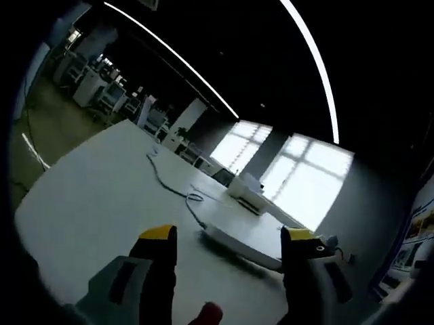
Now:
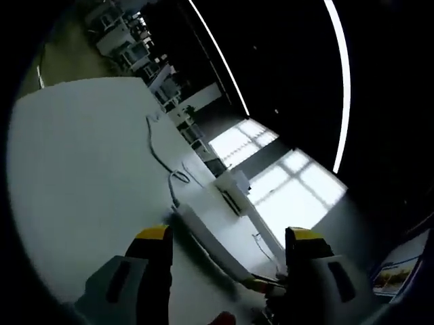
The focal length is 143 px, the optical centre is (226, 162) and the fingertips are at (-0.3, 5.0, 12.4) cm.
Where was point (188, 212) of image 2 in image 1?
[215, 230]
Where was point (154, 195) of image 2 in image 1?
[172, 220]
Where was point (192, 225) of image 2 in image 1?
[222, 240]
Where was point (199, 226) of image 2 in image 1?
[228, 239]
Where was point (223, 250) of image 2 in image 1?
[253, 250]
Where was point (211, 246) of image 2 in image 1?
[243, 251]
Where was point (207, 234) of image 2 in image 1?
[236, 243]
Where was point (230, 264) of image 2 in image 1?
[262, 259]
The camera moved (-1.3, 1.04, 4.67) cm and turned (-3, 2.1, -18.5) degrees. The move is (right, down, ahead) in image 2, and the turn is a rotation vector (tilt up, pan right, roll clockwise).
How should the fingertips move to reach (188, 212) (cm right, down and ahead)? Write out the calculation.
Match in image 1: (215, 230)
Lens distortion: small
With the camera's turn undone = (215, 230) rotated by (3, -2.1, 18.5) degrees = (191, 214)
Parallax in x = 191 − 188 = 3 px, too small to triangulate
Estimated depth ≈ 23.3 cm
Right of the camera ≈ -6.7 cm
Down from the camera ≈ 8.7 cm
From the fingertips = (right, down, depth) − fingertips = (-6.7, 8.7, 23.3) − (-0.3, 5.0, 12.4) = (-6.4, 3.7, 10.9) cm
Between the fingers? no
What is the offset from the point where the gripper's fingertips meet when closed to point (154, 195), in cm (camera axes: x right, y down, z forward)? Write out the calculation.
Match in image 1: (172, 220)
Lens distortion: too large to triangulate
Estimated depth ≈ 23.7 cm
Right of the camera ≈ -13.6 cm
Down from the camera ≈ 6.1 cm
From the fingertips = (right, down, depth) − fingertips = (-13.6, 6.1, 23.7) − (-0.3, 5.0, 12.4) = (-13.3, 1.1, 11.3) cm
Between the fingers? no
